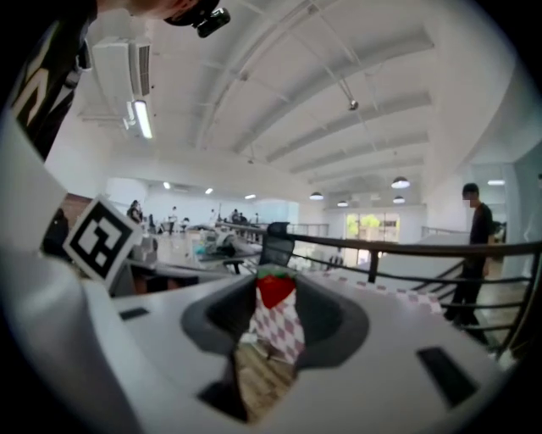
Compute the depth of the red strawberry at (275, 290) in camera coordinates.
0.3 feet
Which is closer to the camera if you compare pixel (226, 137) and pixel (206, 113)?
pixel (206, 113)
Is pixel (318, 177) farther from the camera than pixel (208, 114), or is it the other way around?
pixel (318, 177)
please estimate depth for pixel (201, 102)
6.2 feet
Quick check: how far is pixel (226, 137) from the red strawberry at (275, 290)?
15.0 feet
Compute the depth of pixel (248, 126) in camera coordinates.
10.5 feet
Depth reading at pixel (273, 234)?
4.5 feet
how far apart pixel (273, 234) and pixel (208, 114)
9.9 feet
